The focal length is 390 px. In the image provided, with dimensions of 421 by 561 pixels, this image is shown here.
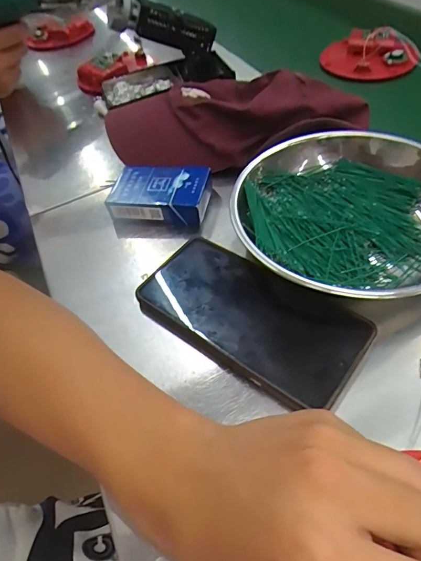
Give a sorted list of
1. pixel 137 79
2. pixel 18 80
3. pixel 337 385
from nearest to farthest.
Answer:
pixel 337 385 → pixel 137 79 → pixel 18 80

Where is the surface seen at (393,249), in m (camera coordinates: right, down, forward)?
(0.145, -0.024, 0.306)

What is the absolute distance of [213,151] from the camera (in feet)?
1.309

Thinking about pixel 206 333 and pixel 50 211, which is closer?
pixel 206 333

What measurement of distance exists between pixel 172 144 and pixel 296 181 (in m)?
0.139

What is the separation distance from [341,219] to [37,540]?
1.190 ft

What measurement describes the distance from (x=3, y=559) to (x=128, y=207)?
302mm

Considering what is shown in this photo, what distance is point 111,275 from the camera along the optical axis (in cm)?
46.5

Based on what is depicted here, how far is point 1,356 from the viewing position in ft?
0.878

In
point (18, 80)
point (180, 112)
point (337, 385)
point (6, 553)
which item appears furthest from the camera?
point (18, 80)

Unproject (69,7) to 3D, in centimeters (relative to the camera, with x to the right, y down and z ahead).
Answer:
(-26.5, -51.2, 73.0)

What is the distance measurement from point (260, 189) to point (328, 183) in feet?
0.222

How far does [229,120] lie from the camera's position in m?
0.384

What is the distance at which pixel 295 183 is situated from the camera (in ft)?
1.188

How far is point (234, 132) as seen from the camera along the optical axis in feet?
1.258

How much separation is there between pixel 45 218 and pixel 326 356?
1.033 feet

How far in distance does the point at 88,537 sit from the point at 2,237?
573mm

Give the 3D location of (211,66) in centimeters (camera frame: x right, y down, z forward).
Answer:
(0.1, -28.0, 50.7)

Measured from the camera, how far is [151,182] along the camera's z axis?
0.367 metres

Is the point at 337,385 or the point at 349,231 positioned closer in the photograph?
the point at 337,385

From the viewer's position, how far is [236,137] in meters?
0.384

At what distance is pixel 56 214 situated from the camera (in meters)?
0.411

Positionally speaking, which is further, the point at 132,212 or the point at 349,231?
the point at 132,212
